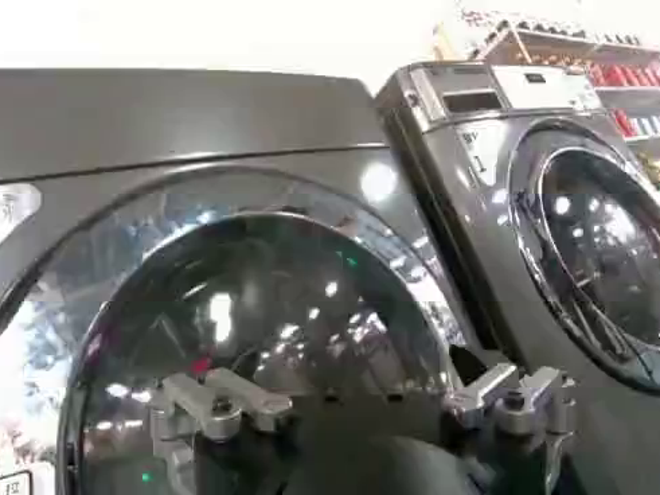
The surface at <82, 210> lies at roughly 17.7 in from the camera.
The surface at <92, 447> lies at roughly 14.5 in from the camera.
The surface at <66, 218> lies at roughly 17.3 in from the camera.
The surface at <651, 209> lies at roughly 38.4 in from the camera.
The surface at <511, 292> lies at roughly 28.2 in from the camera.
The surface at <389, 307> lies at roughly 21.5 in from the camera.
